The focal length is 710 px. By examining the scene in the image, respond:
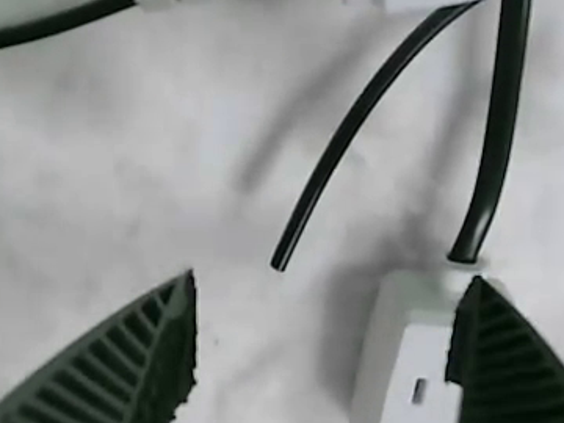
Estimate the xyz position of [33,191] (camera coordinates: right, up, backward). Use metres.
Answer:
(-0.053, 0.004, -0.149)

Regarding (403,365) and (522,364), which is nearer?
(522,364)

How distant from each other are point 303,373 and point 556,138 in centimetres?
8.0

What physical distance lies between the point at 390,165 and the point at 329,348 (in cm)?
5.0

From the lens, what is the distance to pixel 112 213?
0.153m

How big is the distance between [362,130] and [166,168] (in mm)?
41

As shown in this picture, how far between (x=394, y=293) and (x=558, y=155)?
44mm

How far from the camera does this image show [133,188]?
15.0cm

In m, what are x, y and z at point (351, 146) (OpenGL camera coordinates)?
(0.014, 0.013, -0.147)

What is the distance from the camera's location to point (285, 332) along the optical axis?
0.561ft

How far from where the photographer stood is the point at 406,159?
0.490ft

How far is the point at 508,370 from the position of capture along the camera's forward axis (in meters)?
0.100

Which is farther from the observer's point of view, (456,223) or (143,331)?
(456,223)

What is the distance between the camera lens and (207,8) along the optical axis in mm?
130

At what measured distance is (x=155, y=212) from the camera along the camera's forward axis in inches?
6.03

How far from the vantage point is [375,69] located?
0.456 ft

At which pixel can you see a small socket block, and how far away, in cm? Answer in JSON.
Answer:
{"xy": [403, 397], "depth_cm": 16.1}
